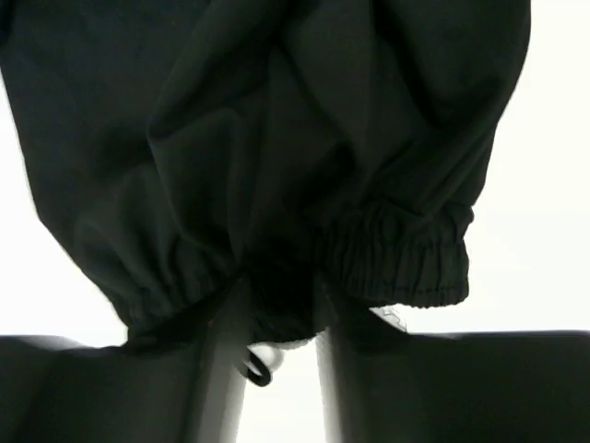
Depth estimate for the gathered waistband at pixel (396,254), please. Reply in plain English.

12.8 cm from the camera.

Report the depth value at the surface at (336,324). Reply in plain English.

About 8.7 cm from the camera.

I want the one farther from the camera, the surface at (384,426) or the surface at (258,66). Reply in plain English.

Probably the surface at (258,66).

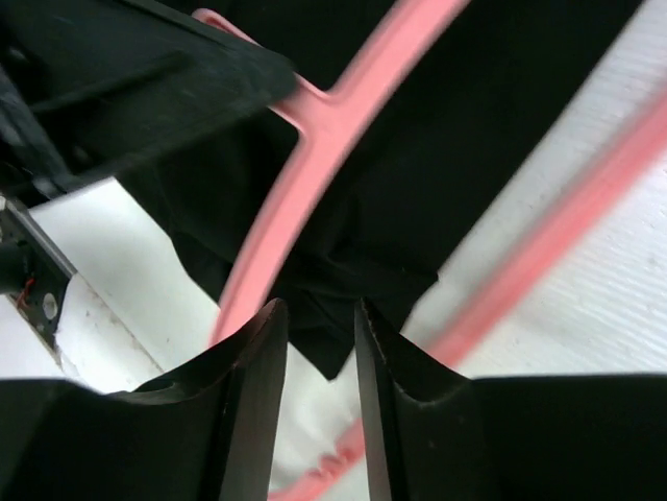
Depth estimate for the surface at (439,240), please. Reply in plain English.

20.4 cm from the camera.

Report the depth value at the surface at (96,53). Reply in plain English.

About 12.3 cm from the camera.

I want the one farther from the camera, the surface at (168,108) or the trousers at pixel (438,188). Reply in plain English.

Probably the trousers at pixel (438,188).

